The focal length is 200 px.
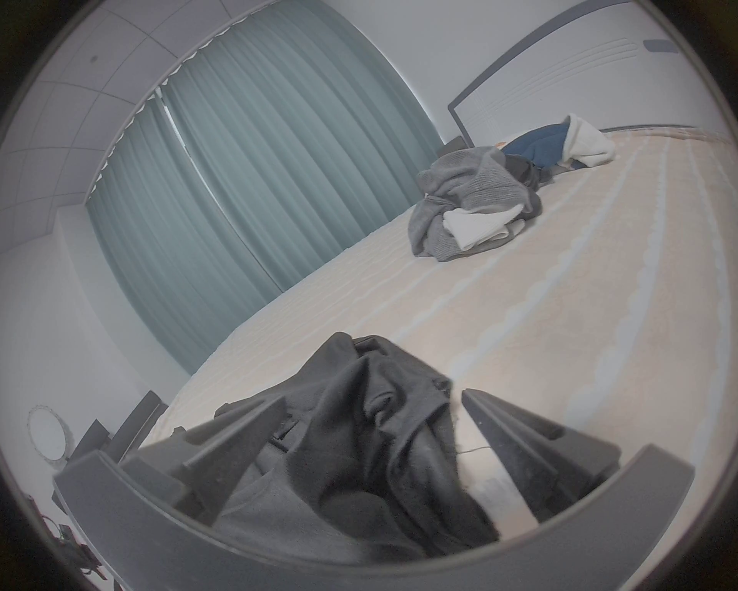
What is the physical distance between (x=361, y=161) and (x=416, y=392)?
1.526m

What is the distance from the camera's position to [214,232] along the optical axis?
128.0 cm

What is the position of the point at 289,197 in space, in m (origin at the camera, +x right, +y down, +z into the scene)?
(-0.566, -0.697, 1.283)

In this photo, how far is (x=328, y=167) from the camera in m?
1.243

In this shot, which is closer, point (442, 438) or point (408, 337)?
point (442, 438)

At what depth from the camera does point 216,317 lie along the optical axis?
1.525 m

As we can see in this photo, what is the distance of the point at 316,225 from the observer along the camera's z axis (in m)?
1.376

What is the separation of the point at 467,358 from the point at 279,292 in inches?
62.76

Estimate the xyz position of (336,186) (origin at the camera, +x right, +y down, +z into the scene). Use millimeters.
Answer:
(-227, -769, 1296)

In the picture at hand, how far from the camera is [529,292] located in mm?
136

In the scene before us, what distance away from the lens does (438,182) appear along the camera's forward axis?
28.8 cm

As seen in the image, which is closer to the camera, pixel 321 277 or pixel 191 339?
pixel 321 277

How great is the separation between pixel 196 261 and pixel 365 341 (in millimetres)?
1865

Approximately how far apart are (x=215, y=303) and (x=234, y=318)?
21.9 centimetres

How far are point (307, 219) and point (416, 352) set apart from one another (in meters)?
1.416

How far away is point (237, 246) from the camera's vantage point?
4.421 feet

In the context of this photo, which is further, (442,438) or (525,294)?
(525,294)

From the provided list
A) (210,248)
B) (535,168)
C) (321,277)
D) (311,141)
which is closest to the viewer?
(535,168)

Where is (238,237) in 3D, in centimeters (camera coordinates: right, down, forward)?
(-99.6, -44.3, 132.6)

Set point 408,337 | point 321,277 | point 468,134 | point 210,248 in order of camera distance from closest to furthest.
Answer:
point 408,337
point 321,277
point 468,134
point 210,248

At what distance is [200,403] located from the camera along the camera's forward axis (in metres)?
0.361

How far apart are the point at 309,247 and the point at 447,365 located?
144.1 cm

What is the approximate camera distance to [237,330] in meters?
1.080
